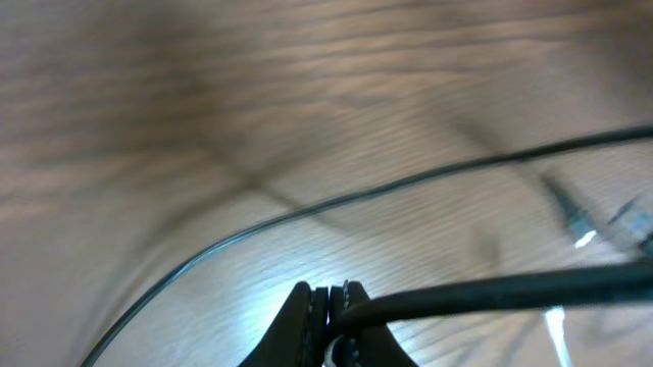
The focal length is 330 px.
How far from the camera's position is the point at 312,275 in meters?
0.21

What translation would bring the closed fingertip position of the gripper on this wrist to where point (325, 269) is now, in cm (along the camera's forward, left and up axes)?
(11.3, 0.1, -2.0)

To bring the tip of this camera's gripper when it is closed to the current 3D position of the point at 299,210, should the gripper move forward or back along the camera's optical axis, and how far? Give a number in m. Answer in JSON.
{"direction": "forward", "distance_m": 0.110}

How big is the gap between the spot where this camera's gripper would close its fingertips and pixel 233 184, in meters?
0.12

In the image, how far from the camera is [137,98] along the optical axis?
18.6 cm

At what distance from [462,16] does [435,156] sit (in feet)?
0.35

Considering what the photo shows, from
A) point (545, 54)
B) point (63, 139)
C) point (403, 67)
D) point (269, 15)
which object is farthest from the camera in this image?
point (545, 54)

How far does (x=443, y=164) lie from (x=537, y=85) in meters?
0.11

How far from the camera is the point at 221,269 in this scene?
19.2 centimetres

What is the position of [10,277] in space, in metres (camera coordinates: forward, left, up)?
(0.166, 0.161, -0.048)

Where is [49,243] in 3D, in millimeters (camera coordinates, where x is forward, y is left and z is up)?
(171, 146, -31)

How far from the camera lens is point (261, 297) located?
19.7 cm

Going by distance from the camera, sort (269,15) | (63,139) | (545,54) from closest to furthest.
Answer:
(63,139) → (269,15) → (545,54)

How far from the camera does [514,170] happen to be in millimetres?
248

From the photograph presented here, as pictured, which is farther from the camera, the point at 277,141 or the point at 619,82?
the point at 619,82

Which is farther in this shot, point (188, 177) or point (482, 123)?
point (482, 123)

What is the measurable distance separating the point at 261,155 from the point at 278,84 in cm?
4.6

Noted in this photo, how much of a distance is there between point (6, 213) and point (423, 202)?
0.778 ft

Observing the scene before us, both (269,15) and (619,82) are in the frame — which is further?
(619,82)

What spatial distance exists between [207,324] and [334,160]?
0.402ft

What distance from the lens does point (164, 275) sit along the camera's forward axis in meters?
0.18

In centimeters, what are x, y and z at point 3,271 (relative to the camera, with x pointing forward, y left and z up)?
(16.6, 16.4, -4.4)

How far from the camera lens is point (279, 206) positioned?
0.664 ft

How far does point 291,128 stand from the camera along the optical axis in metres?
0.21

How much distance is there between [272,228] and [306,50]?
0.12 m

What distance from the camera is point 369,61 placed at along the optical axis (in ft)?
0.73

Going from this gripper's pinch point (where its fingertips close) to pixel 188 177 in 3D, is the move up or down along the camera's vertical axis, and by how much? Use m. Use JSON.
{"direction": "up", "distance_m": 0.037}
